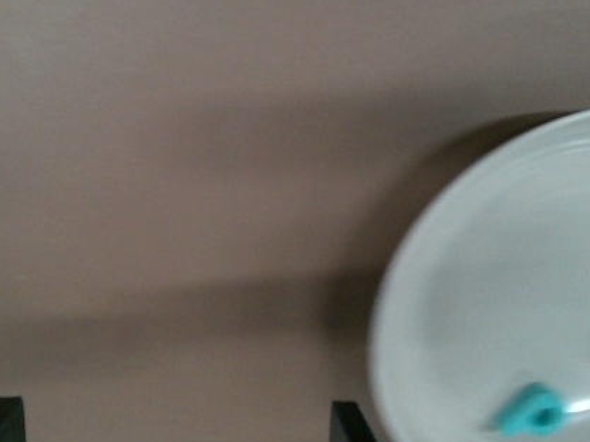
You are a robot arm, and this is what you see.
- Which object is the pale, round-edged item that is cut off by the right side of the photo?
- A white plate or shallow dish
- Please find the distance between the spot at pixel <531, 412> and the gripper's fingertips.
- 19.3 cm
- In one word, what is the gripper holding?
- Nothing
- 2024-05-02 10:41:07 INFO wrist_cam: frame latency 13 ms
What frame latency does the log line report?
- 13 ms
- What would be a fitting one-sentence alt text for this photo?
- A small teal object rests on a round white dish on a plain brownish surface, with dark gripper tips at the bottom edge.
